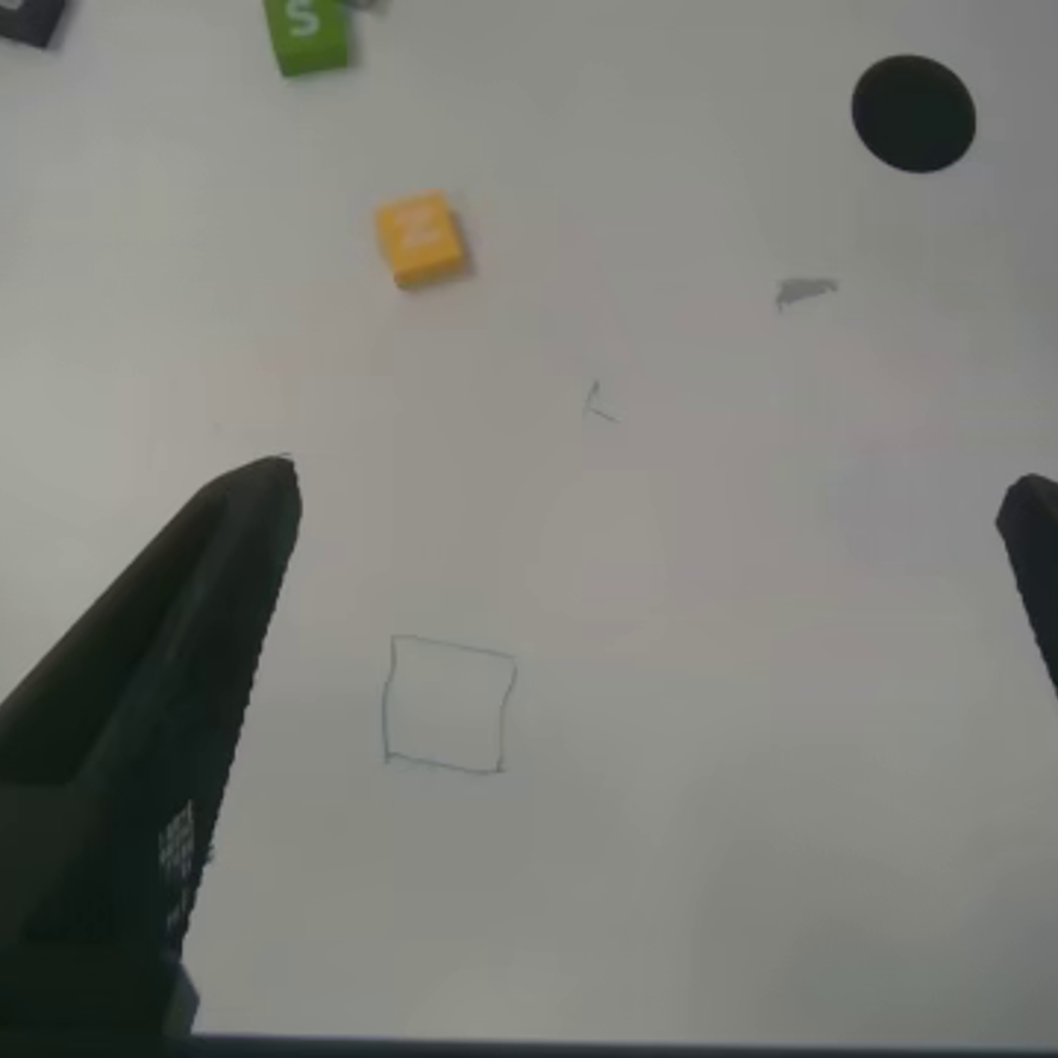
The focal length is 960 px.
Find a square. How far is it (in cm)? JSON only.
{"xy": [448, 680], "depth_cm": 38.0}
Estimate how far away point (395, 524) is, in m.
0.39
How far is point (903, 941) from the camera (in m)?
0.38
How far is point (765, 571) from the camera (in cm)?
39.7
